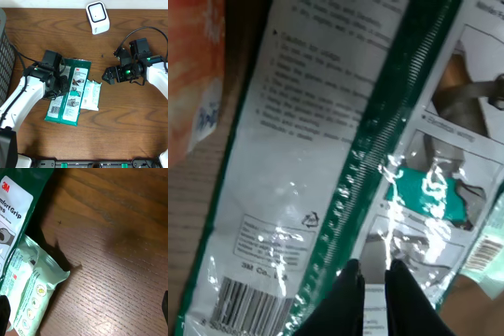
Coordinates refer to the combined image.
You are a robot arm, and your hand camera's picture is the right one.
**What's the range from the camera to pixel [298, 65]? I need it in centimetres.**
The depth is 12.5 cm.

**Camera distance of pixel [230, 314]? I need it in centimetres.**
15.9 cm, roughly.

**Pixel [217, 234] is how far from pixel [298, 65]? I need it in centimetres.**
~8.7 cm

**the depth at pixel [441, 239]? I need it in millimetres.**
Roughly 154 mm from the viewpoint.

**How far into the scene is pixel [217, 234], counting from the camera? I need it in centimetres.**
Depth: 14.9 cm.

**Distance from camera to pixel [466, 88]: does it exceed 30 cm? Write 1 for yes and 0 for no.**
0

